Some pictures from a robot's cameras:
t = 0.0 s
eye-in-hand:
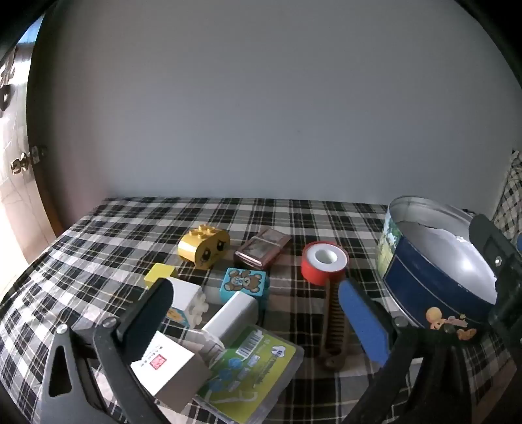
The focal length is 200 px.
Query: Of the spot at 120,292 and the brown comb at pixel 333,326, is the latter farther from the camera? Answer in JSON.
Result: {"answer": false}
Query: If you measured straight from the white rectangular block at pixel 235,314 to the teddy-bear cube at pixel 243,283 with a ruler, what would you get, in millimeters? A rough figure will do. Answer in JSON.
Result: {"answer_mm": 40}
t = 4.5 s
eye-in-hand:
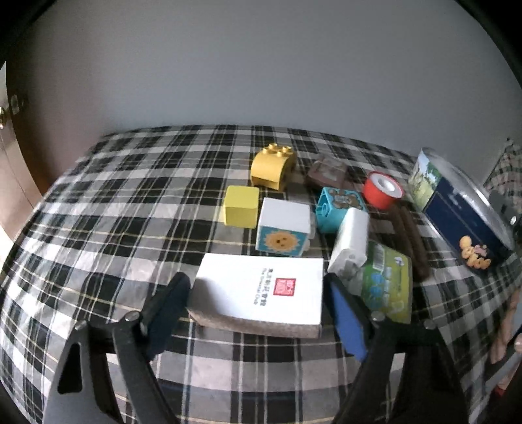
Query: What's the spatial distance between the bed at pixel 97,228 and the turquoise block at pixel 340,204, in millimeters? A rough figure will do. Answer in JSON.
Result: {"answer_mm": 244}
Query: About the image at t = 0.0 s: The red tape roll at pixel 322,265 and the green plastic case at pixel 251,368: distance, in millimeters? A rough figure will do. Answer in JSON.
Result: {"answer_mm": 133}
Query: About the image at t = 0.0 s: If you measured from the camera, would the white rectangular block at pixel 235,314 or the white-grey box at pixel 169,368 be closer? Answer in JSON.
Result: {"answer": "white-grey box"}
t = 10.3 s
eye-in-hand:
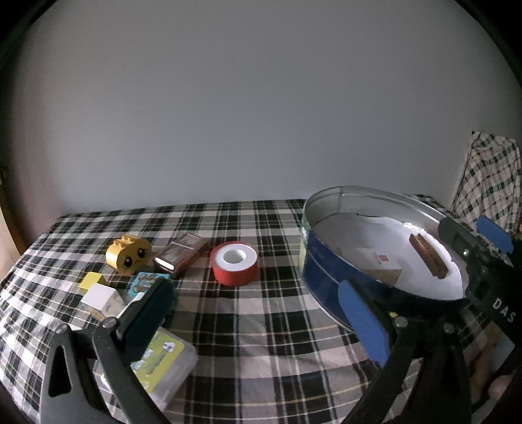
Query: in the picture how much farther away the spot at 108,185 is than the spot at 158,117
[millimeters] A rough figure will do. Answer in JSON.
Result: {"answer_mm": 52}
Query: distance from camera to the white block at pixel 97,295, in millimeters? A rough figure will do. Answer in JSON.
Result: {"answer_mm": 150}
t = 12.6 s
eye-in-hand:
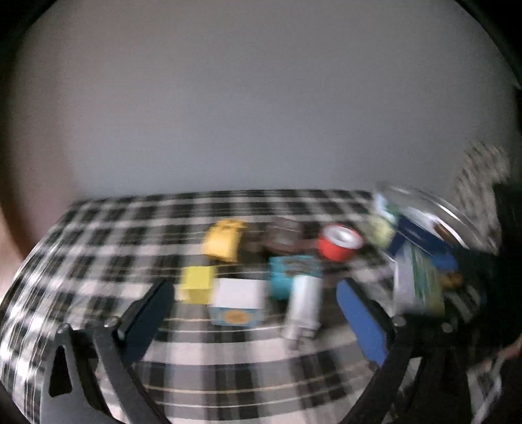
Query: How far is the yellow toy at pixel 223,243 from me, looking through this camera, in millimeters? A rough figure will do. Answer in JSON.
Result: {"answer_mm": 205}
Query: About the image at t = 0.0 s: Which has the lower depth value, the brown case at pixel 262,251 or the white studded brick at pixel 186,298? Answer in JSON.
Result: {"answer": "white studded brick"}
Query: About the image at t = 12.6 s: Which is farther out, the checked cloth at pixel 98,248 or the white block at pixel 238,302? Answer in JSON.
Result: {"answer": "checked cloth"}
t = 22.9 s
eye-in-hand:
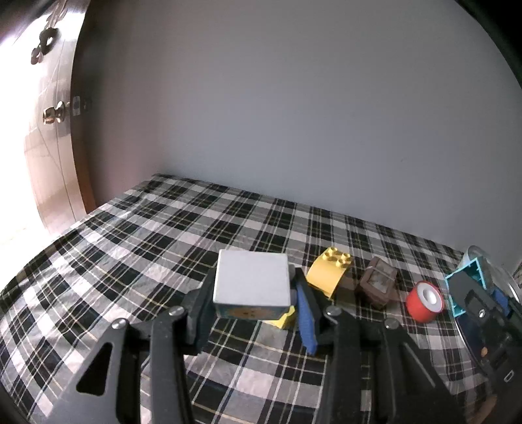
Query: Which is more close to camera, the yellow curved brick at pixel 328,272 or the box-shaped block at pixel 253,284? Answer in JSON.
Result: {"answer": "box-shaped block"}
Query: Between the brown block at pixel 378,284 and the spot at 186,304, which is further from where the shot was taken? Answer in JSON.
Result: {"answer": "brown block at pixel 378,284"}
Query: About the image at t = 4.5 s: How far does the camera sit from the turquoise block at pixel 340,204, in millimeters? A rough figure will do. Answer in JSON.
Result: {"answer_mm": 164}
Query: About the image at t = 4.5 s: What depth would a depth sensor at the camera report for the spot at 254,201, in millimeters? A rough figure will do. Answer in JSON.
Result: {"answer_mm": 169}
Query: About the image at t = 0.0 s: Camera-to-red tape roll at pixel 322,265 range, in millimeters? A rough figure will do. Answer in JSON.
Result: {"answer_mm": 206}
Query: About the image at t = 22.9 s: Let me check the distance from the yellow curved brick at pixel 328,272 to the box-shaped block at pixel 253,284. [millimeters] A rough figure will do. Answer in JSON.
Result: {"answer_mm": 109}
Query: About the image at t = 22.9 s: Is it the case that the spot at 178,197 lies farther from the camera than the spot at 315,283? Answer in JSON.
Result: {"answer": true}
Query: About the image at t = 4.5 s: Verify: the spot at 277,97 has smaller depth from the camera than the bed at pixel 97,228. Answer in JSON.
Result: {"answer": false}
